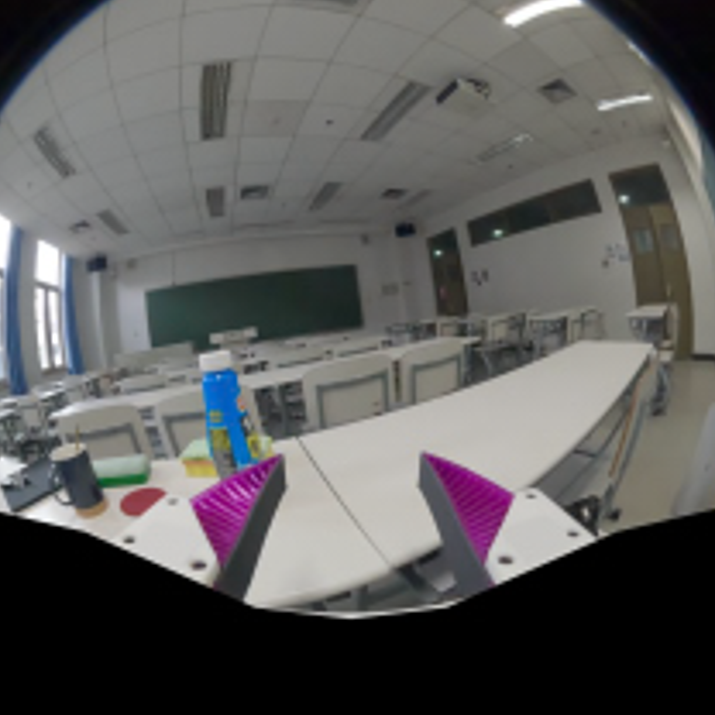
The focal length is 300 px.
delta depth the green chalkboard seen at column 256, row 300 vs the white table seen at column 414, row 445, in centimetres? Approximately 523 centimeters.
Say the depth of the surface at column 369, row 245. I need it in centimetres. Approximately 672 centimeters.
From the camera's point of view, is the surface at column 496, row 149 or the surface at column 101, row 331 farther away? The surface at column 101, row 331.
